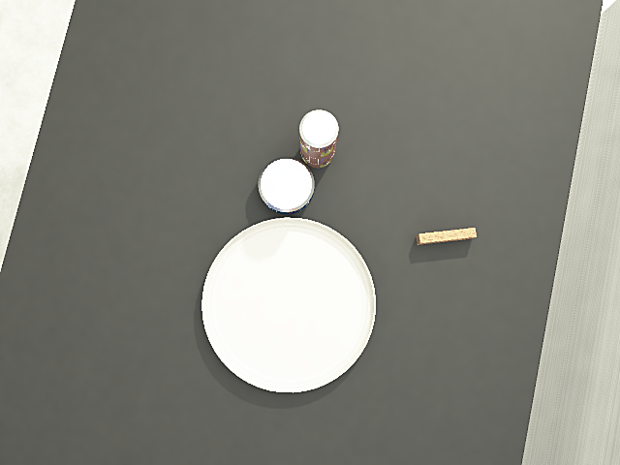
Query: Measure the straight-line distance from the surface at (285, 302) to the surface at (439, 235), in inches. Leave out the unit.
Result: 10.0
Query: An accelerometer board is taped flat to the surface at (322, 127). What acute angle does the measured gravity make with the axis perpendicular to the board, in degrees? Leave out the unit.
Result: 0
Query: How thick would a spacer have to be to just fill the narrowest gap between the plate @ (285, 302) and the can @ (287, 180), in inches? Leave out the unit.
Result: 0.3
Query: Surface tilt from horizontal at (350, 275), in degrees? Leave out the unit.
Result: 0
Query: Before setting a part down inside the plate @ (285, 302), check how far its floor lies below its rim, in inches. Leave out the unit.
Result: 0.6
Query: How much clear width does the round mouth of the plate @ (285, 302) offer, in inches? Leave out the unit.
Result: 10.1
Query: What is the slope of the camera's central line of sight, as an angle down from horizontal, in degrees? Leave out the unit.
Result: 84
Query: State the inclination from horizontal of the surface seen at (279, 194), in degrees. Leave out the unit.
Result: 0
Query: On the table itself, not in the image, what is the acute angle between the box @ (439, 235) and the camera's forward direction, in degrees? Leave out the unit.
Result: 83
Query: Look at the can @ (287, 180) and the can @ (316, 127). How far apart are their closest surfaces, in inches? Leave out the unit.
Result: 0.2
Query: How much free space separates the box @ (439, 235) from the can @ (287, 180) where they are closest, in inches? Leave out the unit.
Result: 6.7
